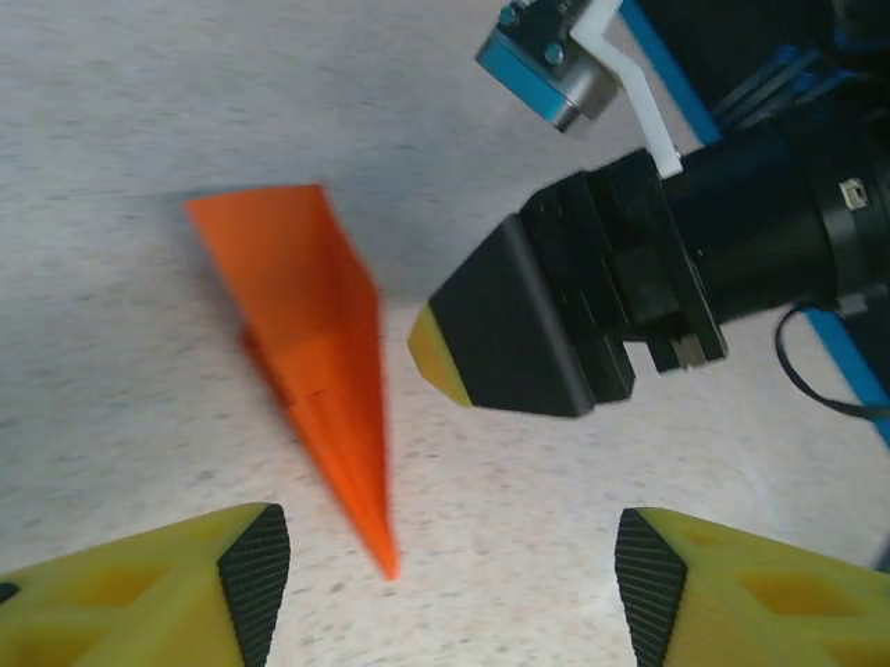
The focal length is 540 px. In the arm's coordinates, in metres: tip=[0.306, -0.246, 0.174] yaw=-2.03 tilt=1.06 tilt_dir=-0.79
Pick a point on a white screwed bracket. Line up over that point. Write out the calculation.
White screwed bracket: at (588, 31)
Where the gripper would land: (252, 584)
Error right in the image ~ 0.032 m
Error up in the image ~ 0.140 m
Image right, in the arm's axes = (cos(yaw), sin(yaw)) = (cos(-2.03), sin(-2.03)) = (-0.443, -0.896)
Image up, in the arm's axes = (-sin(yaw), cos(yaw)) = (0.896, -0.443)
Move = error right * image right + error up * image up = 0.032 * (-0.443, -0.896) + 0.140 * (0.896, -0.443) = (0.111, -0.091) m
Target = tip + move = (0.306, -0.246) + (0.111, -0.091) = (0.417, -0.337) m
Distance to move = sqrt(0.111**2 + (-0.091)**2) = 0.144 m
Lined up already (within 0.02 m)? 0.144 >= 0.02, so no
